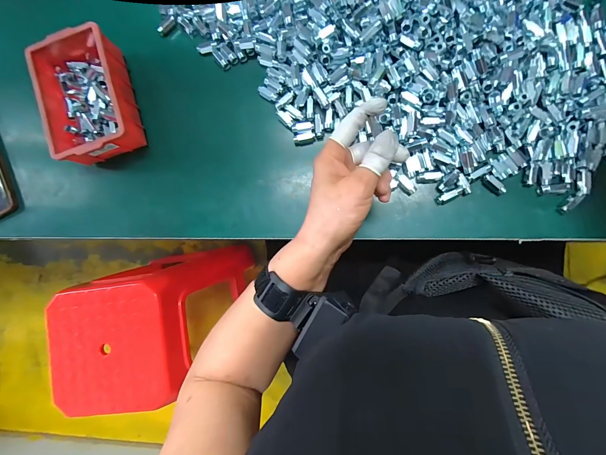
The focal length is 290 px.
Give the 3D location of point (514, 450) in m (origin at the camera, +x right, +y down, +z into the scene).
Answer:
(0.077, 0.081, 0.107)

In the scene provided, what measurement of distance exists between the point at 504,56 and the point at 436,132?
0.331ft

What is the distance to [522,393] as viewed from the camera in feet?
0.397

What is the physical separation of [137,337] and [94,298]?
136 millimetres

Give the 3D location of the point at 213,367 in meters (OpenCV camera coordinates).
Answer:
(-0.083, 0.130, 0.272)

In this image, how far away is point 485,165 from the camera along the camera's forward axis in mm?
335

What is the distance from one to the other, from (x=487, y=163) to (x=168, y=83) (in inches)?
16.84

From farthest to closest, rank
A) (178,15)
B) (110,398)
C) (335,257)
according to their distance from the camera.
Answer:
1. (110,398)
2. (178,15)
3. (335,257)

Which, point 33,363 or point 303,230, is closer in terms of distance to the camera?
point 303,230

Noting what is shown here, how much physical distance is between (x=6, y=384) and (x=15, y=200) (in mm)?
1799

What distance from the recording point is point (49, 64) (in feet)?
1.255

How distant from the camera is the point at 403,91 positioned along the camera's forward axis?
13.37 inches

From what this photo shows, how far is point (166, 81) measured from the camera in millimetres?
412

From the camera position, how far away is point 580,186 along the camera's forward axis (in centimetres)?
32.0

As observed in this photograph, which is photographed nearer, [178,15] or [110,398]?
[178,15]

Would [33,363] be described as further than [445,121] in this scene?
Yes

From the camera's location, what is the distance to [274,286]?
257 millimetres

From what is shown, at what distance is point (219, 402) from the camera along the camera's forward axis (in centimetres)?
24.8

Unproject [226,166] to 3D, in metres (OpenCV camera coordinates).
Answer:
(-0.108, -0.086, 0.414)

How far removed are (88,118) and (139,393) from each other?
2.208 feet

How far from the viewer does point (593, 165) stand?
1.042ft

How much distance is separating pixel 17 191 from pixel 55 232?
11.5cm

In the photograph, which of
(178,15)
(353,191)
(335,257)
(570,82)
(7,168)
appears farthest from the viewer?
(7,168)
